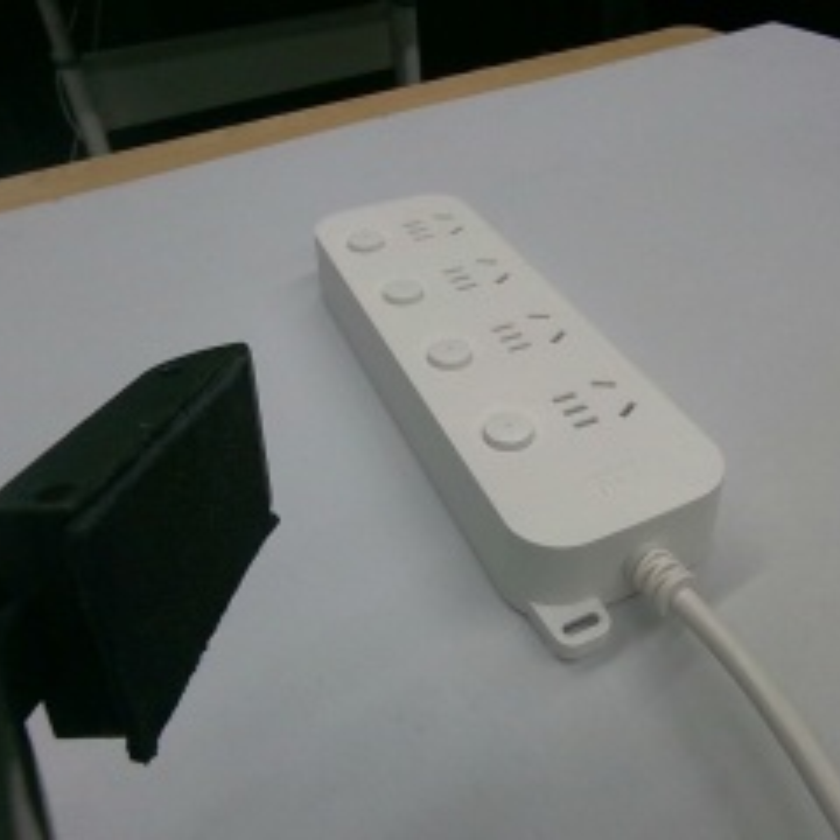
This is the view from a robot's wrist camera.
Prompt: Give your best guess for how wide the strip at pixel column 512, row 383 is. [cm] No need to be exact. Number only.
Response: 8

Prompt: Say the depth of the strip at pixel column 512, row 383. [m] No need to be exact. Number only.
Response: 0.24

